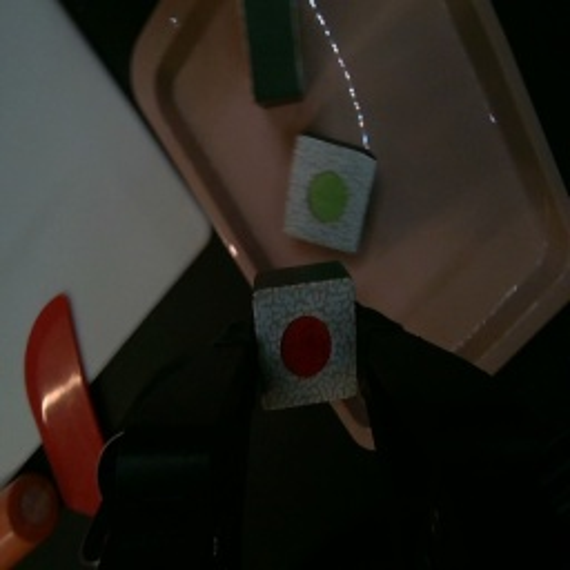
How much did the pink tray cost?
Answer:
I can't tell the tray's price from a photo.
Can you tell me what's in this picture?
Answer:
It's a dim view of a dark gripper holding a toy sushi roll near a pink tray with more toy food on it, with a white board and a red toy knife off to the left.
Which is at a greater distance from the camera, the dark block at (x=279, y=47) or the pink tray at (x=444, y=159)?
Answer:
the pink tray
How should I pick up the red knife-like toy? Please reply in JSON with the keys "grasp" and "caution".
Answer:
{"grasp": "Grip it by the orange handle at the lower left.", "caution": "Keep clear of the gripper and avoid bumping the white board beside it."}
